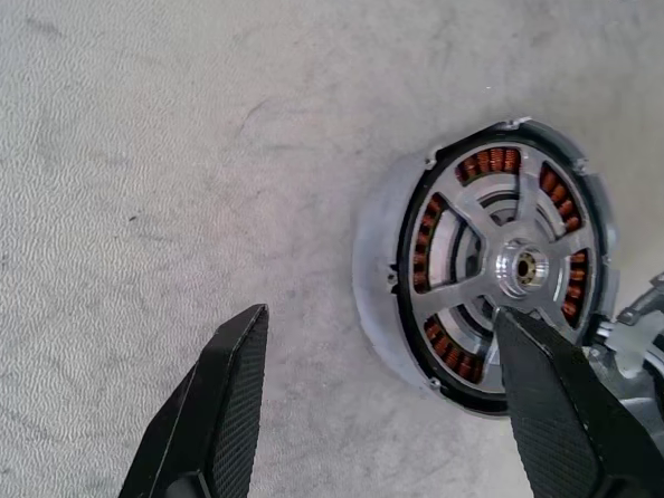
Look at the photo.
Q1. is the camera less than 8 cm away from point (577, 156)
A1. No.

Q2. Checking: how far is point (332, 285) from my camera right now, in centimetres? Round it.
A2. 14 cm.

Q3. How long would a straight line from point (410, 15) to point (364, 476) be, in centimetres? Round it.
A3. 15 cm.

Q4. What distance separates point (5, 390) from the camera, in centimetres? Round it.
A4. 11 cm.

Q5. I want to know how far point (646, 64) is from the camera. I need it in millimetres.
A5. 199 mm.

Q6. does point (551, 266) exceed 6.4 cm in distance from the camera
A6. Yes.

